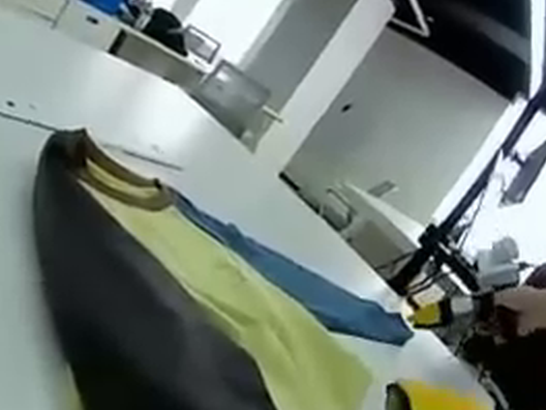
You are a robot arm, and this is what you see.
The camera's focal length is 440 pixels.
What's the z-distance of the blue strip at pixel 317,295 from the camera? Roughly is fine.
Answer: 53 cm
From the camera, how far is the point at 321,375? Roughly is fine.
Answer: 32 cm
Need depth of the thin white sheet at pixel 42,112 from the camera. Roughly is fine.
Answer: 43 cm
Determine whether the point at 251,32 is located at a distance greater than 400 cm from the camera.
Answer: Yes
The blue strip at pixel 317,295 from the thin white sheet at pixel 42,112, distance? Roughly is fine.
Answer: 39 cm
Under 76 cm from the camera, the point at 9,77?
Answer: Yes
